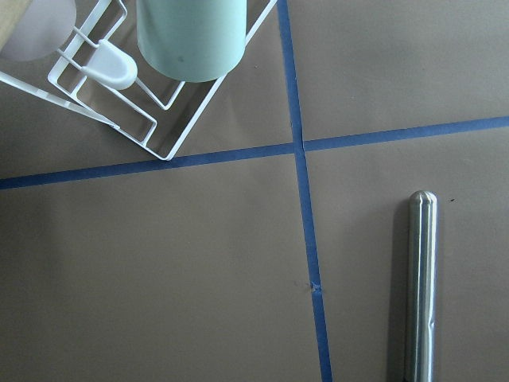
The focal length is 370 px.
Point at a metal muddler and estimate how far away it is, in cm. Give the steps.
Location: (419, 308)
Edge pixels: (408, 286), (435, 287)
Apparent size = √((435 − 408)² + (287 − 286)²) = 27 px
Physical size ≈ 2.3 cm
Depth = focal length × physical size / apparent size = 370 × 2.3 / 27 = 31.5 cm
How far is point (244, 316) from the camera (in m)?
0.349
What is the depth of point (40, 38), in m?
0.246
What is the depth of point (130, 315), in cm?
35.0
